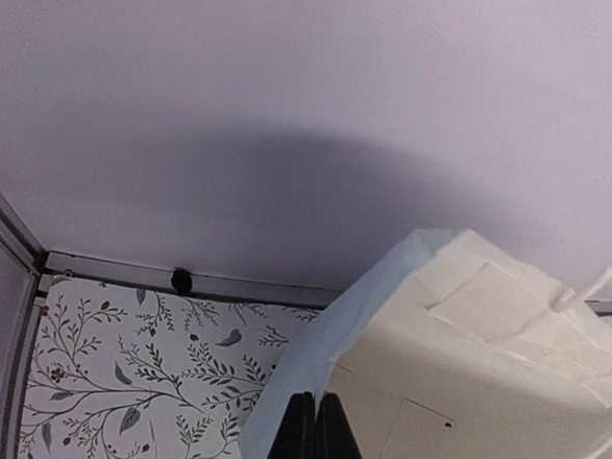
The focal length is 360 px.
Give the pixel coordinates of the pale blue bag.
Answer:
[303,365]

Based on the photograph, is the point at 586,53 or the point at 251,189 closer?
the point at 586,53

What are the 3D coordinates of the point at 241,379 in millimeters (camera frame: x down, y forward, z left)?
(148, 328, 64)

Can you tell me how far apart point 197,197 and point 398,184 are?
151mm

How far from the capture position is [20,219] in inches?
11.74

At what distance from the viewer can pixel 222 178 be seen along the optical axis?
0.247 metres

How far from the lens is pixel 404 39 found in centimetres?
15.3

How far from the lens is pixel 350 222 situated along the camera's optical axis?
0.951ft

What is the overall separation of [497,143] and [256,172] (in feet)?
0.540

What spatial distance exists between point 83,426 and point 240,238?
249mm

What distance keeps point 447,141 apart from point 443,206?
0.072 meters

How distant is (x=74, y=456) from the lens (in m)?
0.247

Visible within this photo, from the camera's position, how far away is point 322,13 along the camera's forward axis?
14.3 centimetres

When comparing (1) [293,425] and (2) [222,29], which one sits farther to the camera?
(2) [222,29]

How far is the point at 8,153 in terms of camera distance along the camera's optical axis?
0.700 feet

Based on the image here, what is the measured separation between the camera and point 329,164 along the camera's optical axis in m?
0.232

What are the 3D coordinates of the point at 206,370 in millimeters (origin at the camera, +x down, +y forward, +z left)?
(140, 325, 98)

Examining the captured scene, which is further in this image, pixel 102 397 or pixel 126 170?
pixel 102 397
